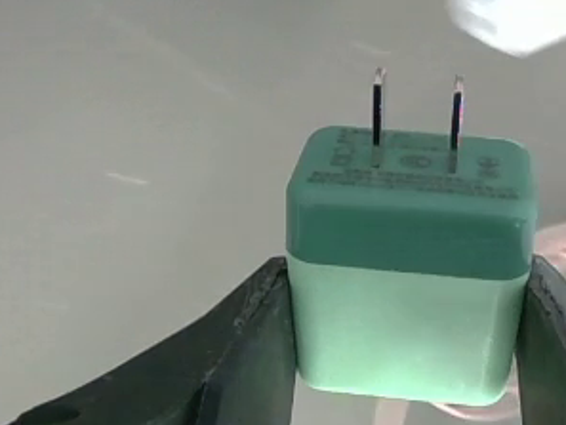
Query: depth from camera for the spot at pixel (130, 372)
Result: Around 9.3 centimetres.
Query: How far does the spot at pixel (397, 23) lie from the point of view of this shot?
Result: It's 25.8 centimetres away.
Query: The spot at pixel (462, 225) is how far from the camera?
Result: Approximately 11.4 centimetres.
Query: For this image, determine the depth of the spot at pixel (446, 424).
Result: The spot at pixel (446, 424) sits about 40.8 centimetres away.
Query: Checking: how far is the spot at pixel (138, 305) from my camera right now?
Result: Depth: 28.0 centimetres.
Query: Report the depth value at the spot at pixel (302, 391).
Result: I'd estimate 34.2 centimetres.
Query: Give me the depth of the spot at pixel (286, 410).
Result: Roughly 13.4 centimetres.
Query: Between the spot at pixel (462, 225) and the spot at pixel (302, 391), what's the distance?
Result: Around 24.2 centimetres.
